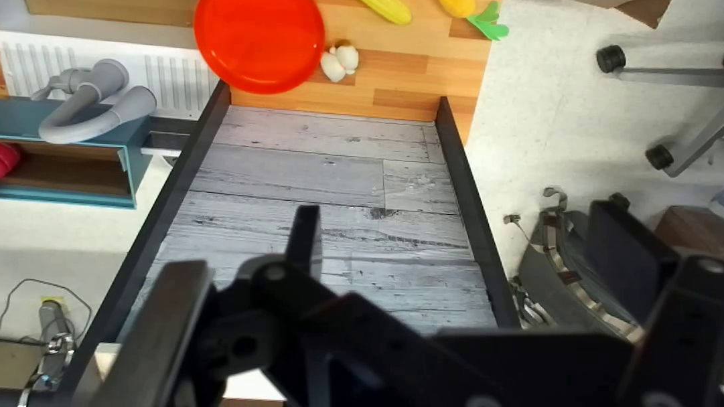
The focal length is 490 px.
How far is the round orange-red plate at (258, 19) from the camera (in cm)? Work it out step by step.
True size ≈ 17.9 cm
Edge pixels: (194, 31), (323, 31)
Apparent size = 323 - 194 = 129 px
Depth = focal length * true size / apparent size = 490 * 17.9 / 129 = 68.0 cm
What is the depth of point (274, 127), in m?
0.713
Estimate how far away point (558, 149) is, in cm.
143.2
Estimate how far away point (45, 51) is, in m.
0.726
